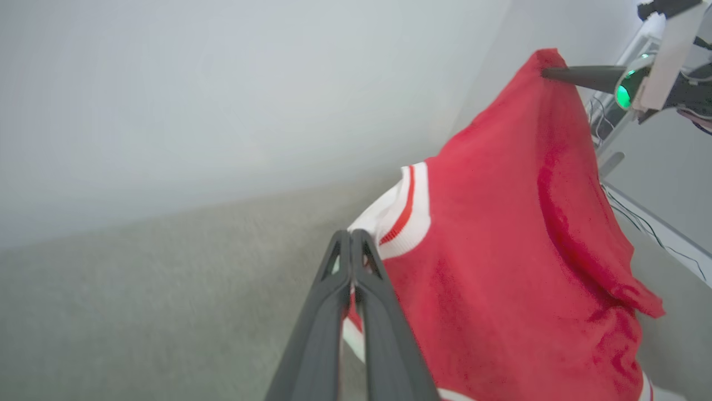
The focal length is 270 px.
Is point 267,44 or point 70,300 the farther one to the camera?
point 267,44

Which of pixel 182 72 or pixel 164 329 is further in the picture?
pixel 182 72

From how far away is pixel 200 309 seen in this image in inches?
9.12

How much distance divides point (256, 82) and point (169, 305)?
26.6 cm

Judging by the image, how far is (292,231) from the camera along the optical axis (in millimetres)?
315

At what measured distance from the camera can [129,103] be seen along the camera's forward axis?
297 millimetres

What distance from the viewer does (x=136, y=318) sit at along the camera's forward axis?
218 millimetres

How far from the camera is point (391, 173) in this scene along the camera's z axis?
586 millimetres

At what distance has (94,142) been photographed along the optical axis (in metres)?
0.30

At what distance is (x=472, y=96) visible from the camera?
569 mm

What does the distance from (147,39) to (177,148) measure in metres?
0.13

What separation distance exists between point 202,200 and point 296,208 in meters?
0.17

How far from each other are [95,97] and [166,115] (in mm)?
67

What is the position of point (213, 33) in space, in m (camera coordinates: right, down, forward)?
(-0.152, -0.174, 0.294)

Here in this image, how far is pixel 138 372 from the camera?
190mm

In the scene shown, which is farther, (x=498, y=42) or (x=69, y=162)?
(x=498, y=42)

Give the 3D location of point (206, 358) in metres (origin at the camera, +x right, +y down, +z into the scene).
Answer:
(-0.112, 0.127, 0.205)

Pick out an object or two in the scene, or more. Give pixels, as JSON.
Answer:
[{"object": "garment", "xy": [500, 251]}]
